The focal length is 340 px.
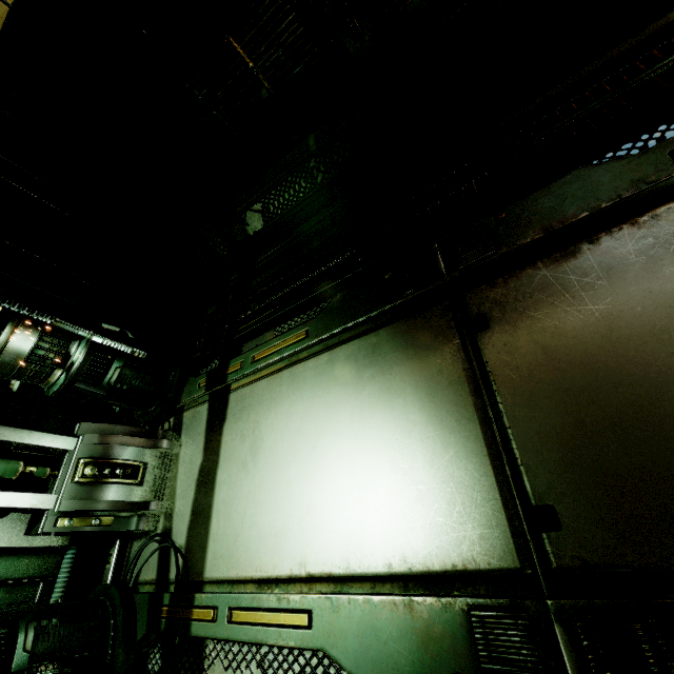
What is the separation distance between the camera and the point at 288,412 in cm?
244

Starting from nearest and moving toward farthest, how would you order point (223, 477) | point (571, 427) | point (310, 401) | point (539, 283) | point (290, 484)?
point (571, 427) < point (539, 283) < point (290, 484) < point (310, 401) < point (223, 477)

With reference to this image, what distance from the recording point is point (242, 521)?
2.28 m

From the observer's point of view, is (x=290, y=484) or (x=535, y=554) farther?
(x=290, y=484)

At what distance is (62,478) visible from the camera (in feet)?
8.66

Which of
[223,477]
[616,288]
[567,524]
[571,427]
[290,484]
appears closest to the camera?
[567,524]

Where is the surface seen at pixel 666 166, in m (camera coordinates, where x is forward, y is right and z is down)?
(1.55, 1.51, -0.78)

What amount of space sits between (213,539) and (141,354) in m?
1.65

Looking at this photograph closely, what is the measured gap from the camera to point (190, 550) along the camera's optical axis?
2.47 metres

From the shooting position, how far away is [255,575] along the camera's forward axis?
6.70ft

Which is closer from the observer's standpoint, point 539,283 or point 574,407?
point 574,407

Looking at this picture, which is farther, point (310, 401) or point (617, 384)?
point (310, 401)

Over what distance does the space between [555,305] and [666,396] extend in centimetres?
55

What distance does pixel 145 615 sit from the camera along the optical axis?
2408mm

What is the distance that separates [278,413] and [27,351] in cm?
200

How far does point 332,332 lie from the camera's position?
8.00 ft

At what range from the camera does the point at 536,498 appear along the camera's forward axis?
1374mm

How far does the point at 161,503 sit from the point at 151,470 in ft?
1.02

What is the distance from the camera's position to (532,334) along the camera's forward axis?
1.64 metres

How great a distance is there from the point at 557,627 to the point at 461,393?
92cm

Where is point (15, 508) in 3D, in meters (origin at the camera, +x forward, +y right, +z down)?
(2.42, -2.31, 1.23)

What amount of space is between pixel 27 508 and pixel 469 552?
300 cm

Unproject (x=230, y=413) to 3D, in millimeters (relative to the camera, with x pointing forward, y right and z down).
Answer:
(2854, -905, 646)
